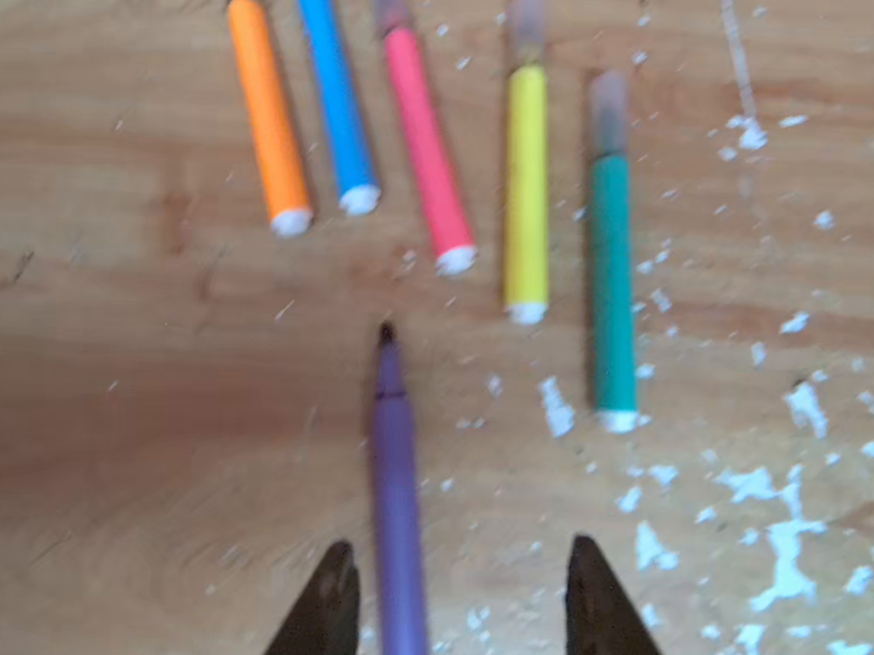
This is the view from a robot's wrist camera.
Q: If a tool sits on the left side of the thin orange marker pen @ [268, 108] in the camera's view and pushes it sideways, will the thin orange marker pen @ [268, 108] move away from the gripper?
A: no
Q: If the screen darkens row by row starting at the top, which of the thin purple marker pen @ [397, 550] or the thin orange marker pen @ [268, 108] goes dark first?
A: the thin orange marker pen
